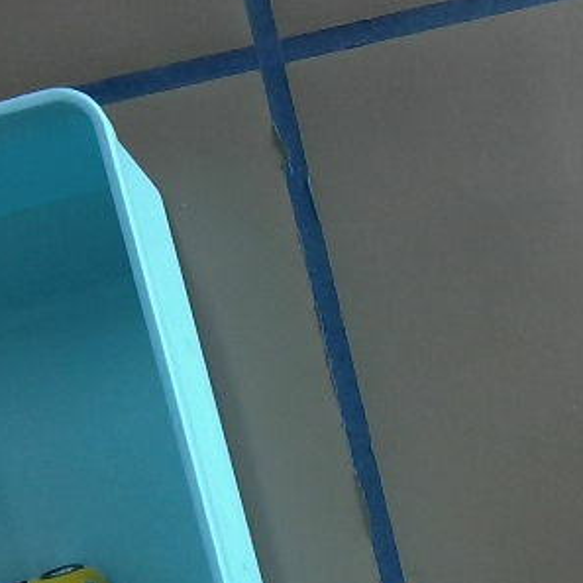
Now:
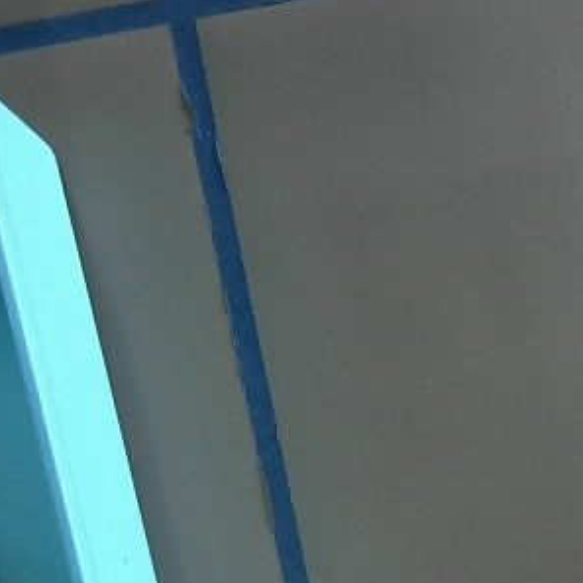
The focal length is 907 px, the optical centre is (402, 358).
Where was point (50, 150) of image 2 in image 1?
[156, 189]
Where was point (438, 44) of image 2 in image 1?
[510, 76]
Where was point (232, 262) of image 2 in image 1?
[325, 286]
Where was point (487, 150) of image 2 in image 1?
[559, 172]
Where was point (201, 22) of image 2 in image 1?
[289, 66]
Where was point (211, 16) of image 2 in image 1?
[298, 60]
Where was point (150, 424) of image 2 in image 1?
[253, 441]
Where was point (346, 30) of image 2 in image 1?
[424, 68]
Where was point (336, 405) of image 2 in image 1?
[426, 417]
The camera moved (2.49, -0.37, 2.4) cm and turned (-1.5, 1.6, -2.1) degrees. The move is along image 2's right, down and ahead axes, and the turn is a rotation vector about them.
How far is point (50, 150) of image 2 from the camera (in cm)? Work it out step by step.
In image 1: (156, 189)
Lens distortion: small
With the camera's turn undone = (156, 189) rotated by (1.5, -1.6, 2.1) degrees = (134, 153)
Disparity in x = 134 − 50 = 84 px
Pixels from centre = 134 − 402 = -268 px
Depth = (focal length × move right − pixels from centre × move ahead) ÷ disparity = (907 × 2.49 − (-268) × 2.4) ÷ 84 = (2258.43 − (-643.2)) ÷ 84 = 2901.63 ÷ 84 = 34.5 cm
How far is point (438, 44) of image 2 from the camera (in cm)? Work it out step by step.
In image 1: (510, 76)
Lens distortion: small
With the camera's turn undone = (510, 76) rotated by (1.5, -1.6, 2.1) degrees = (496, 54)
Disparity in x = 496 − 438 = 58 px
Pixels from centre = 496 − 402 = 94 px
Depth = (focal length × move right − pixels from centre × move ahead) ÷ disparity = (907 × 2.49 − 94 × 2.4) ÷ 58 = (2258.43 − 225.6) ÷ 58 = 2032.83 ÷ 58 = 35.0 cm
